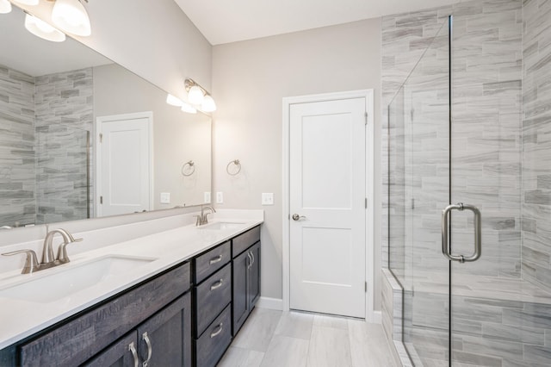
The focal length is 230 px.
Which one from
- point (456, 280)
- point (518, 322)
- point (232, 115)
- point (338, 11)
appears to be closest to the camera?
point (456, 280)

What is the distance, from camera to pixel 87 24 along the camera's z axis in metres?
1.21

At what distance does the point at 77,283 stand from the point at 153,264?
1.18ft

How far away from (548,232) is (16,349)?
271 cm

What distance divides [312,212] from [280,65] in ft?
5.02

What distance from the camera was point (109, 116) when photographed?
140cm

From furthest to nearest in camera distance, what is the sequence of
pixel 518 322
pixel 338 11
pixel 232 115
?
pixel 232 115
pixel 338 11
pixel 518 322

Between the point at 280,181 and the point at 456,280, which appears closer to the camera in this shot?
the point at 456,280

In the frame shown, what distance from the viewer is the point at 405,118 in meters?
1.82

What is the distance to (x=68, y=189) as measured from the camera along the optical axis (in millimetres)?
1196

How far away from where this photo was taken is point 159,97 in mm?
1812

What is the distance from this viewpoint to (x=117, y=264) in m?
1.19

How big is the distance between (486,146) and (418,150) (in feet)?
1.86

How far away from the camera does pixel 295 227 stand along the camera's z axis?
230 centimetres

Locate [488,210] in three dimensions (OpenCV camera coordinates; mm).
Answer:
(1594, 203, 1722)

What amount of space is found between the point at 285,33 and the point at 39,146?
2207 millimetres

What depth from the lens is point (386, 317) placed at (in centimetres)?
193

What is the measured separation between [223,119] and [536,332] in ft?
9.78

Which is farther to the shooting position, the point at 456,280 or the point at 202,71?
the point at 202,71

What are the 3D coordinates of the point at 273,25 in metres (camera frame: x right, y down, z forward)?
(-0.02, -1.53, 2.22)

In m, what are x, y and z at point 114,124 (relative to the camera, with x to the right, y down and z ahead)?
(-1.00, -0.37, 1.44)

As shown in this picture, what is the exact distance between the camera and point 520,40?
1.72 meters
